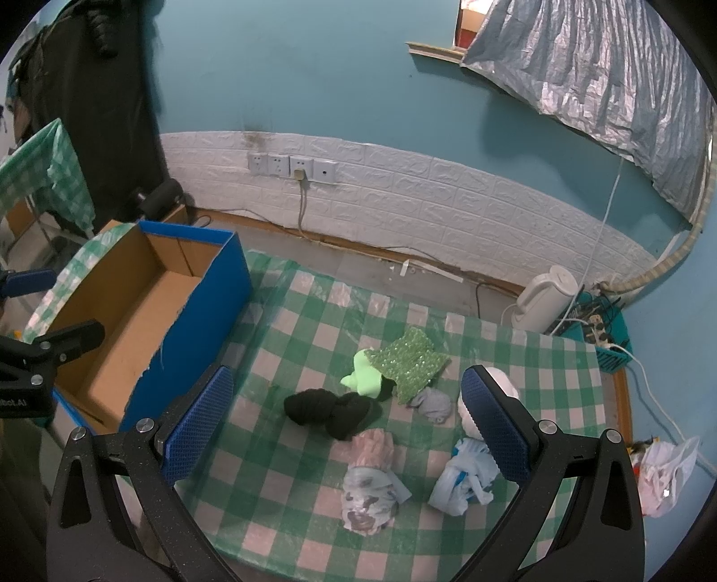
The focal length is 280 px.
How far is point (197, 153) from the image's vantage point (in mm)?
891

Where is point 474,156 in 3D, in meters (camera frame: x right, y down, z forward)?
(0.354, -0.368, 0.643)

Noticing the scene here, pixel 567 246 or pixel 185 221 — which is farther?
pixel 185 221

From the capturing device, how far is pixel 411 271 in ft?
3.20

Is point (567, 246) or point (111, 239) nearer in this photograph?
point (111, 239)

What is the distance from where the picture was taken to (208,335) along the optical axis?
1.005 feet

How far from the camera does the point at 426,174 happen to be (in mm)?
736

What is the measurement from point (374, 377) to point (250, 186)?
2.979ft

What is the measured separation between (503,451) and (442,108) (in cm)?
75.8

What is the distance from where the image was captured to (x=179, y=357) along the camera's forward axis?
250 millimetres

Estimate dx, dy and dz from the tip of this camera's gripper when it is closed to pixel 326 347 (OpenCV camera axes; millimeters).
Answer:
(-28, 40, 232)

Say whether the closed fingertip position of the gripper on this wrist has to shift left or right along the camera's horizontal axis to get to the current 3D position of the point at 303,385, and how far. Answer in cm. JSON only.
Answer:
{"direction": "left", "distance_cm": 5.4}

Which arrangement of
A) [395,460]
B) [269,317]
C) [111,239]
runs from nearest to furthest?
1. [395,460]
2. [269,317]
3. [111,239]

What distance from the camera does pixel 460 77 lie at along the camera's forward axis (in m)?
0.49

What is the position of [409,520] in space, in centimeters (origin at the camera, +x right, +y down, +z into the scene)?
(7.1, 25.8, 22.4)

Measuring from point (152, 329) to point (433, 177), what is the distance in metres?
0.78

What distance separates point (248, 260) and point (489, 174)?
67.3 cm

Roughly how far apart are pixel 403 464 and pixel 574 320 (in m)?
0.84

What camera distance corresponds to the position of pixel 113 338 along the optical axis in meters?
0.33

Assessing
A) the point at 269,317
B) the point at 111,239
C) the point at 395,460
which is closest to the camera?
the point at 395,460

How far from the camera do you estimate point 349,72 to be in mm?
570

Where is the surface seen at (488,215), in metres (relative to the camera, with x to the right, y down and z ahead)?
(0.438, -0.232, 0.756)

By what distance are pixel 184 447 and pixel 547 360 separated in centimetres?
47.8

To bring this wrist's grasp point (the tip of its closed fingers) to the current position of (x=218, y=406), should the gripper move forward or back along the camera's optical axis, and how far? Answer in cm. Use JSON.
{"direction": "back", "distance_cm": 4.1}

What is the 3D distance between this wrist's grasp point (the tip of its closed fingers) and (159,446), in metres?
0.09

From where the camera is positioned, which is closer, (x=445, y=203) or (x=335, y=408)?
(x=335, y=408)

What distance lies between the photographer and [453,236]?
860 mm
